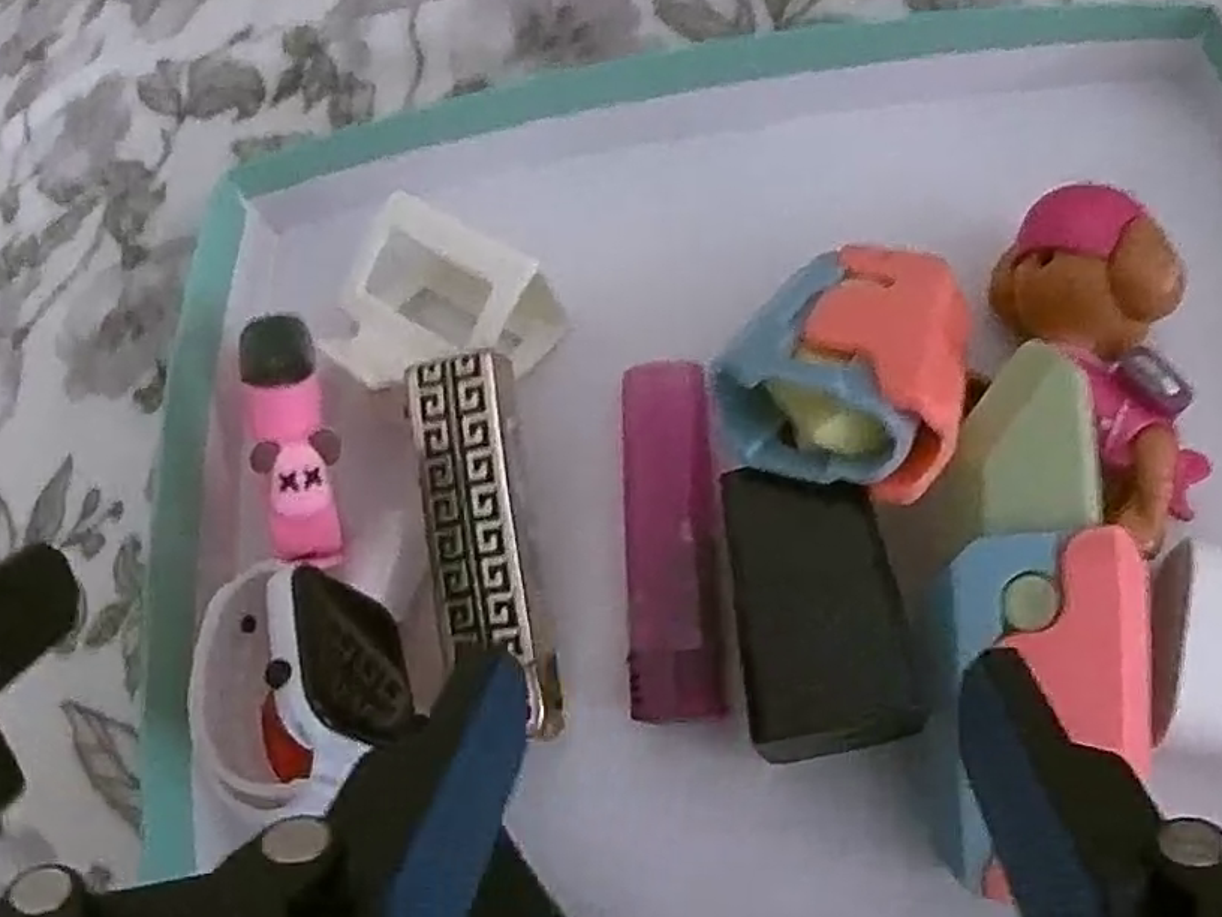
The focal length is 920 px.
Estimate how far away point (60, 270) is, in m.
0.267
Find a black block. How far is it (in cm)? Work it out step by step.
Location: (822, 636)
Edge pixels: (734, 621), (900, 596)
Size in pixels = sqrt((900 - 734)**2 + (621 - 596)**2) = 168 px
True size ~ 2.8 cm
Depth = focal length * true size / size in pixels = 920 * 2.8 / 168 = 15.3 cm
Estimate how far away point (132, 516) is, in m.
0.226
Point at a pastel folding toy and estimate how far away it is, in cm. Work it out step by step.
Location: (866, 381)
Edge pixels: (732, 340), (962, 389)
Size in pixels = sqrt((962 - 732)**2 + (389 - 340)**2) = 235 px
True size ~ 4.3 cm
Depth = focal length * true size / size in pixels = 920 * 4.3 / 235 = 16.8 cm
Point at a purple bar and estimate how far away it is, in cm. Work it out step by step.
Location: (668, 549)
Edge pixels: (666, 361), (678, 720)
Size in pixels = sqrt((678 - 666)**2 + (720 - 361)**2) = 359 px
True size ~ 7.9 cm
Depth = focal length * true size / size in pixels = 920 * 7.9 / 359 = 20.2 cm
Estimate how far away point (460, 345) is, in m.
0.197
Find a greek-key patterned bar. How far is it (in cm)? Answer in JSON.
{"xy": [476, 534], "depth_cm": 17.8}
